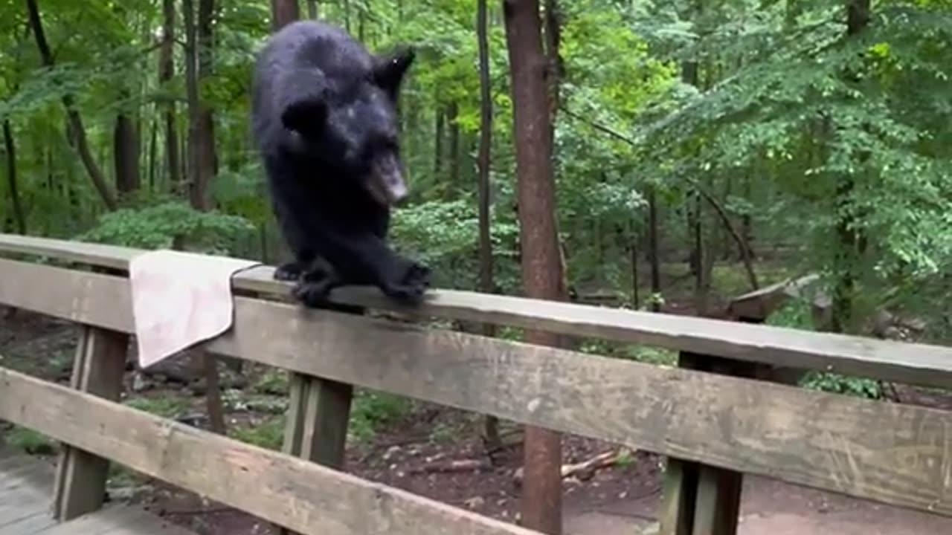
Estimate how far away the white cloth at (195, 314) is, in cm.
247.1
